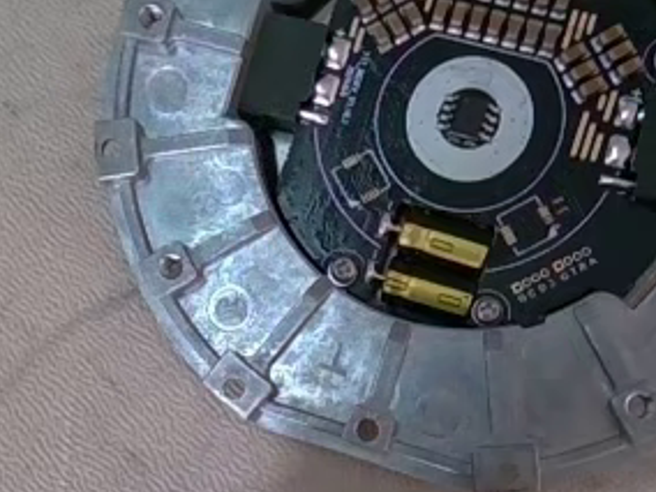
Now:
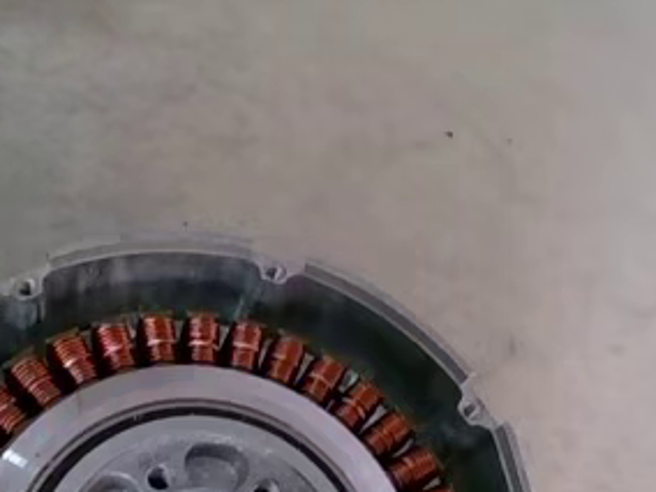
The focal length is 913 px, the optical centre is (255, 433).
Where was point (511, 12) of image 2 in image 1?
out of view
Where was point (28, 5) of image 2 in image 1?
out of view
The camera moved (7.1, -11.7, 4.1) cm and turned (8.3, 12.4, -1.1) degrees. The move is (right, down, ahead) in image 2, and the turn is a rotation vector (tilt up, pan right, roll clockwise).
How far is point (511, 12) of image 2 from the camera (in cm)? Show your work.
Match in image 1: out of view, so can't triangulate
Depth ≈ 20.3 cm
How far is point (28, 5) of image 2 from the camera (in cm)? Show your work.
Match in image 1: out of view, so can't triangulate
Depth ≈ 16.9 cm
